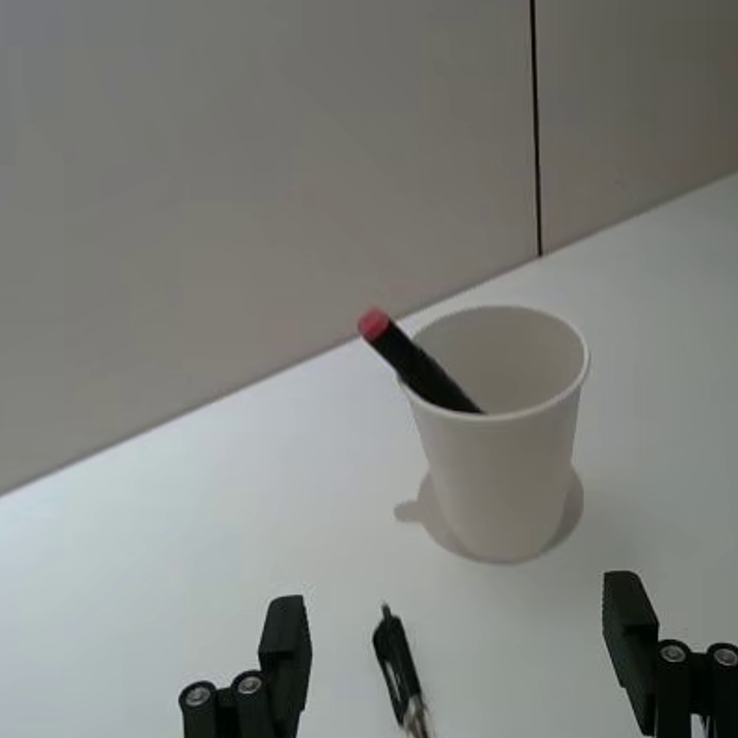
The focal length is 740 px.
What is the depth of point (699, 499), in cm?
41.7
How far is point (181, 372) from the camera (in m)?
0.479
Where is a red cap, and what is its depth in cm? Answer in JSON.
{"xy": [372, 326], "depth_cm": 30.7}
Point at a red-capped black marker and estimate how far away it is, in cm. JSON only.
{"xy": [426, 378], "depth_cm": 32.3}
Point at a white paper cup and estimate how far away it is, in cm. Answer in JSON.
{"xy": [500, 465], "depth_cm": 32.8}
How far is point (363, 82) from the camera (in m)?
0.457
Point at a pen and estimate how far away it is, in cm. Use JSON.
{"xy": [393, 653], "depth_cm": 34.6}
